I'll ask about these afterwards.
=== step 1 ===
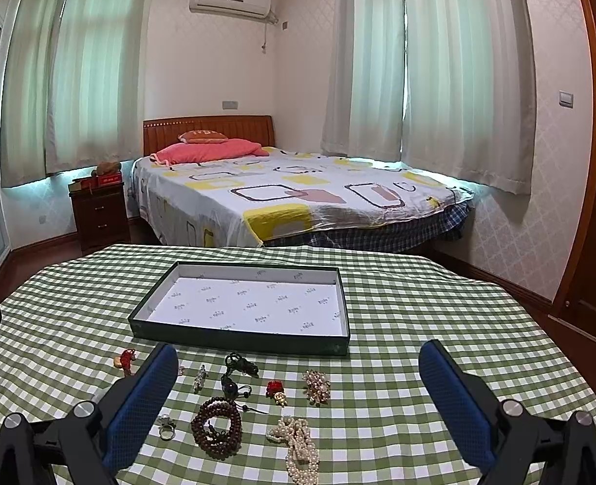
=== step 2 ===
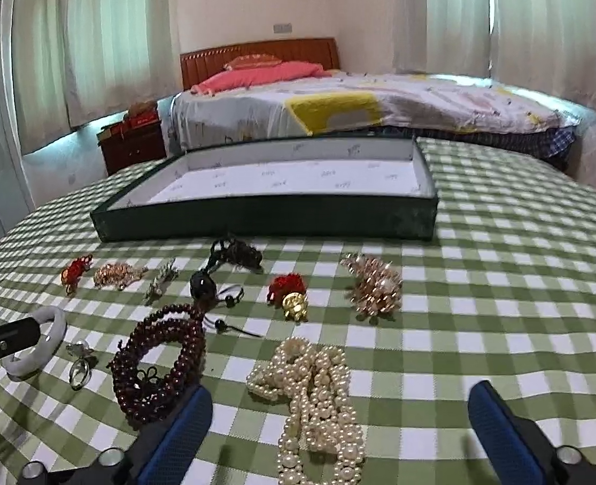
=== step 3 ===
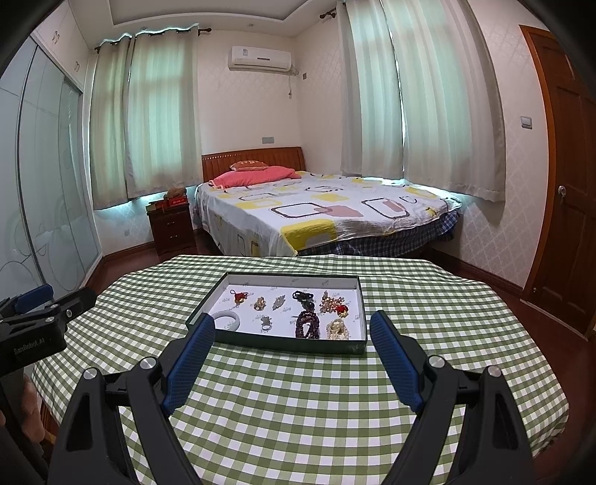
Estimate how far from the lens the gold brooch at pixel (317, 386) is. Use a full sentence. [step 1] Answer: From the lens, the gold brooch at pixel (317, 386) is about 323 millimeters away.
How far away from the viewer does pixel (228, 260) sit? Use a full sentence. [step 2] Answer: Seen from the camera, pixel (228, 260) lies at a depth of 236 millimeters.
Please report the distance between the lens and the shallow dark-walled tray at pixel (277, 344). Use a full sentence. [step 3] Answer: The distance from the camera to the shallow dark-walled tray at pixel (277, 344) comes out to 364 millimeters.
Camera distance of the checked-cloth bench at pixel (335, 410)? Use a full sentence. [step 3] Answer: The checked-cloth bench at pixel (335, 410) lies at roughly 256 millimeters from the camera.
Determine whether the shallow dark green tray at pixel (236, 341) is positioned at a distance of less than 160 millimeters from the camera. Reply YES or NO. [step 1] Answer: NO
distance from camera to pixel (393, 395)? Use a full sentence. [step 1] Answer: From where the picture was taken, pixel (393, 395) is about 320 millimeters away.
